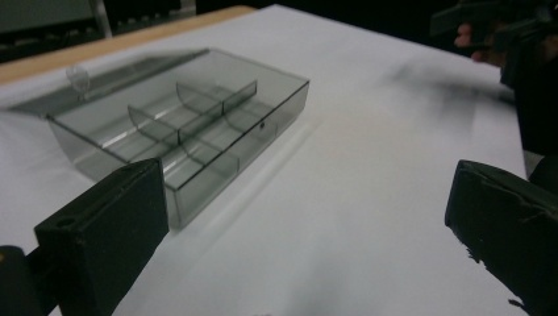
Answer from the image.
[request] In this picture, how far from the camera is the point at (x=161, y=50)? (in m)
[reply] Roughly 0.408 meters
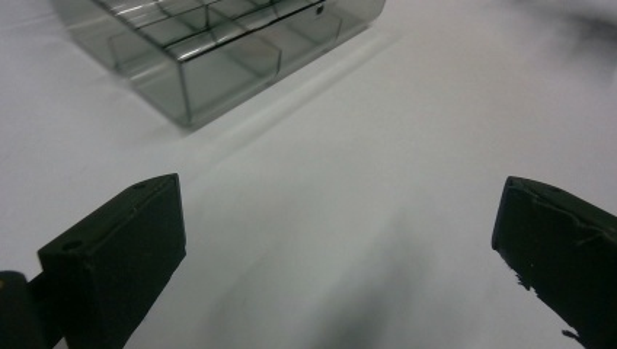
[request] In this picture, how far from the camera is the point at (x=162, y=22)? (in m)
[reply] Roughly 0.211 meters
